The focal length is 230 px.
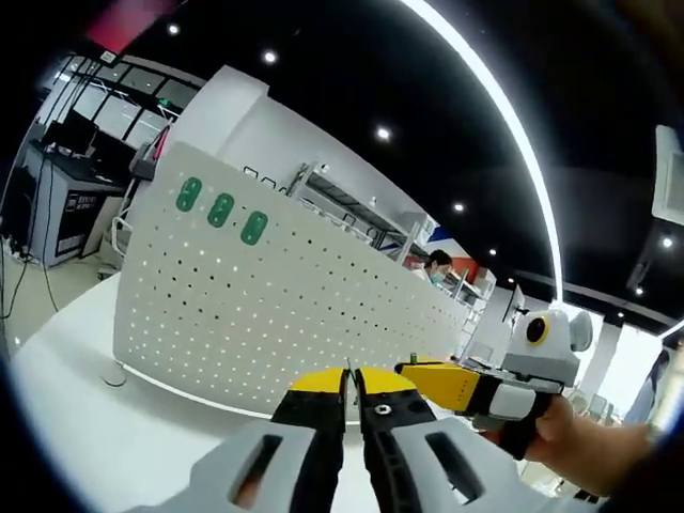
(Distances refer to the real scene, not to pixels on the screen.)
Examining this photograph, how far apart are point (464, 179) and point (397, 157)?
3.320 ft

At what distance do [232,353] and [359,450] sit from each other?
1.055 feet

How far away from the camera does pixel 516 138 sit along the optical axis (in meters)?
1.20

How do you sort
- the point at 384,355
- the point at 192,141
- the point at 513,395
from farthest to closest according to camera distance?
the point at 192,141 → the point at 384,355 → the point at 513,395

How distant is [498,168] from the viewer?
2.19 meters

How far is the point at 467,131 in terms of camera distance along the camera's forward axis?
197.9 centimetres

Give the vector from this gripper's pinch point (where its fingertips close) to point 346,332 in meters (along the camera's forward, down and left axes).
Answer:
(0.245, 0.070, -0.001)

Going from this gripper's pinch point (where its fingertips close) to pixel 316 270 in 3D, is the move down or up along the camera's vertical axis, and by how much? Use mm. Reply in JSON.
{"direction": "up", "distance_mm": 37}

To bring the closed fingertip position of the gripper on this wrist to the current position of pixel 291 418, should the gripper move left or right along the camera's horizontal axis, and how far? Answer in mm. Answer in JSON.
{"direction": "left", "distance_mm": 16}

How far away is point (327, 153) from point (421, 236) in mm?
1676

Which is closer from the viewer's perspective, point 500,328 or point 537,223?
point 537,223

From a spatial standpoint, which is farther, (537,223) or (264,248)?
(537,223)

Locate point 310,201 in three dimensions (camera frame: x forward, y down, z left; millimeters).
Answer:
(2722, -748, 467)

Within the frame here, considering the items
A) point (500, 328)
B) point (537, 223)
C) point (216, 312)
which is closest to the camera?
point (216, 312)

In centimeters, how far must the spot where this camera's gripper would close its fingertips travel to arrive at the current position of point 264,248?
20.6

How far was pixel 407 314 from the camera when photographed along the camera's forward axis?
425 millimetres

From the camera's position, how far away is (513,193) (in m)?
2.41

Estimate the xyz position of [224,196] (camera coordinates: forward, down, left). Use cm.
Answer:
(25.0, -8.4, 15.7)

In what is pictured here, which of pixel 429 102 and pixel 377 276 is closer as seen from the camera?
pixel 377 276

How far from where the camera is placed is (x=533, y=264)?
11.882ft

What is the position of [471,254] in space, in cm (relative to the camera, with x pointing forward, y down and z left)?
(455.3, -14.9, -279.2)

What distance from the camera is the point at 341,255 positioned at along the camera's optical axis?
1.110 feet

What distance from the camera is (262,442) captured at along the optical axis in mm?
44

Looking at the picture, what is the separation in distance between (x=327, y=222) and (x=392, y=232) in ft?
9.23

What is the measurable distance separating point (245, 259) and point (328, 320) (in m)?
0.16

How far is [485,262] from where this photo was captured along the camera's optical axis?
4.63 m

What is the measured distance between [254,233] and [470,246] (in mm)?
4816
